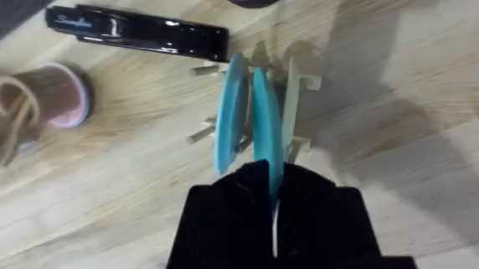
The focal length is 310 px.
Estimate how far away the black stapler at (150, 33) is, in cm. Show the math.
Real size ≈ 17.9 cm
Edges: (46, 17), (228, 45)
Apparent size = sqrt((228 - 46)^2 + (45 - 17)^2) = 184 px
Depth = focal length * real size / apparent size = 310 * 17.9 / 184 = 30.2 cm
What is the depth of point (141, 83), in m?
0.371
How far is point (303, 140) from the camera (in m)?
0.330
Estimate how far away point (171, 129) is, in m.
0.379
